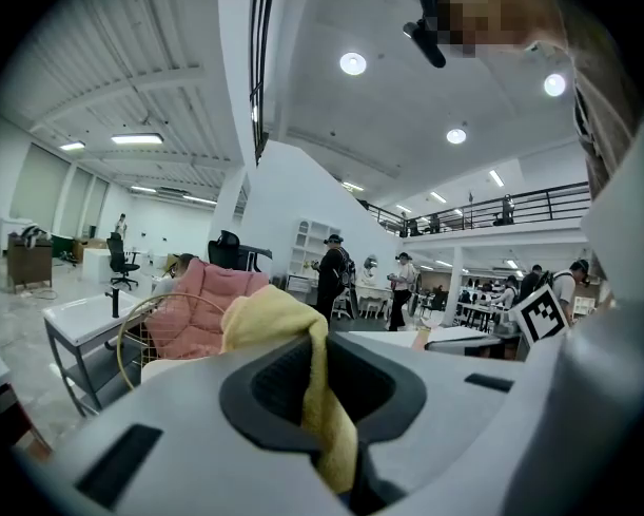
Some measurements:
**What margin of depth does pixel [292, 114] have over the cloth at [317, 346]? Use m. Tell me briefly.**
By about 4.29 metres.

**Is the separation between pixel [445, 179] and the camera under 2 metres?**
No.

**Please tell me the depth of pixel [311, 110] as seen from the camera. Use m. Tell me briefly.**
Around 4.16 metres.

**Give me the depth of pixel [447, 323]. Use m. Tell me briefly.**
Approximately 3.91 metres.

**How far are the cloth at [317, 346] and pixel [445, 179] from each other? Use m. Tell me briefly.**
Looks like 8.28 metres.

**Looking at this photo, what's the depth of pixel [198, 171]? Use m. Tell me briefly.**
It's 2.74 metres away.

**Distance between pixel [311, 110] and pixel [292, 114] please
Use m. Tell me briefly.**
Somewhere around 0.73 metres.

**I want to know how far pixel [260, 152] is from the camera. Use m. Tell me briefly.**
Estimated at 3.11 metres.

